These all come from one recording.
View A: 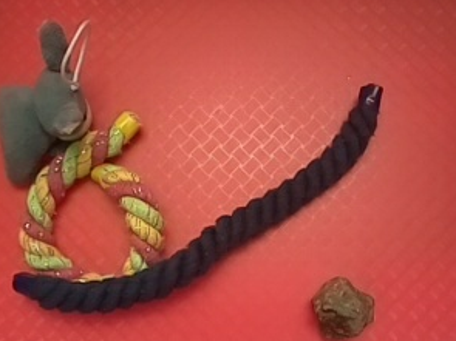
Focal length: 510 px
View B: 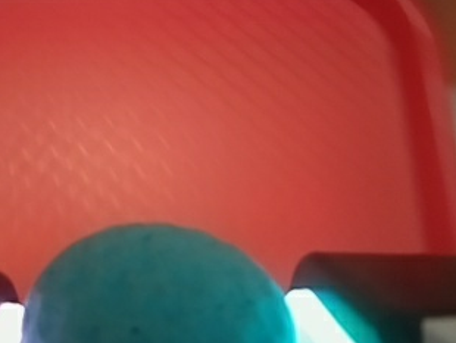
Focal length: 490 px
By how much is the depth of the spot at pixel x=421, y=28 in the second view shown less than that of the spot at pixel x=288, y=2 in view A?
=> 2.9 in
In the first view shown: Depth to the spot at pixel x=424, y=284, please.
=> 11.9 in
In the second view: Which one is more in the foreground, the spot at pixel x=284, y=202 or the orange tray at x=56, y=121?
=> the orange tray at x=56, y=121
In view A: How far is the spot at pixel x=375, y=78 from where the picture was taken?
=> 13.0 in
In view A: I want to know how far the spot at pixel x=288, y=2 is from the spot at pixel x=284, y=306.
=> 7.6 in
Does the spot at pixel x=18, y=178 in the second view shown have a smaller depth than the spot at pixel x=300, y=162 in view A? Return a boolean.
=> true
